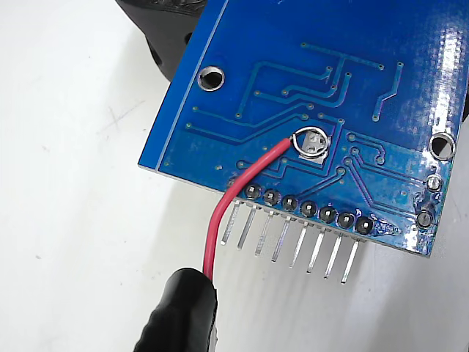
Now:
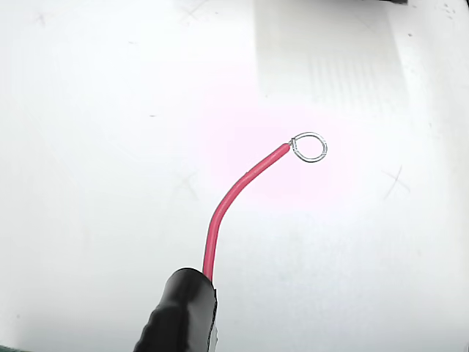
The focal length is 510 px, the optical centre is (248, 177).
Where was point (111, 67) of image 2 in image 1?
[20, 178]
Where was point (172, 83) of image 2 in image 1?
[65, 224]
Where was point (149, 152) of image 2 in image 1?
[28, 301]
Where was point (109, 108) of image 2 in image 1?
[7, 233]
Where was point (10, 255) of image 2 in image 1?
out of view
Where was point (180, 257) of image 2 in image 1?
out of view
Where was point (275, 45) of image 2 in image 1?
[194, 200]
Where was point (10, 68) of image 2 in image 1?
out of view
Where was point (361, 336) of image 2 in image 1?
out of view
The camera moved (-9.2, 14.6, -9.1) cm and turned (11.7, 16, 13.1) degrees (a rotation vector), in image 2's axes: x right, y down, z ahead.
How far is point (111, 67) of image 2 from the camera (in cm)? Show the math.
Same point in image 1: (20, 178)
Lens distortion: too large to triangulate
Depth ≈ 28.4 cm
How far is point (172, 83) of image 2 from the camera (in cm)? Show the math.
Same point in image 1: (65, 224)
Lens distortion: too large to triangulate
Depth ≈ 28.0 cm
